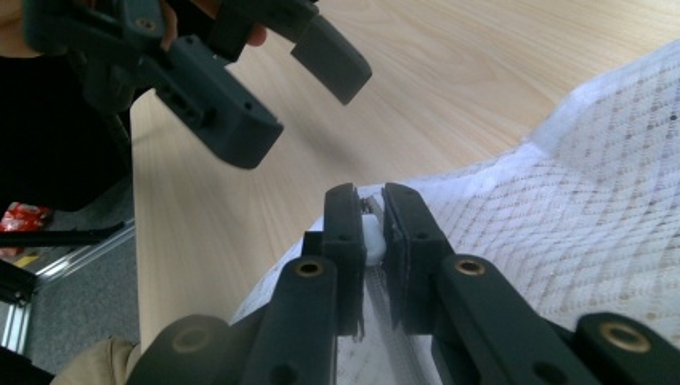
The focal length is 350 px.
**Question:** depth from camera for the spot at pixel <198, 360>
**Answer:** 5.1 cm

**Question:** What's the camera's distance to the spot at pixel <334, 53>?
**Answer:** 17.5 cm

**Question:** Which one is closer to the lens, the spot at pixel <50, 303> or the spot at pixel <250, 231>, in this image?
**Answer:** The spot at pixel <250, 231>

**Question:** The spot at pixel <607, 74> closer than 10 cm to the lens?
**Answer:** No

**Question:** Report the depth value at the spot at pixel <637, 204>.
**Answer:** 13.6 cm

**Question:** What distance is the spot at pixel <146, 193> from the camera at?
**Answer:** 26.0 cm

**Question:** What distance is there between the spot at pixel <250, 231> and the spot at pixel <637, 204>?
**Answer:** 18.4 cm

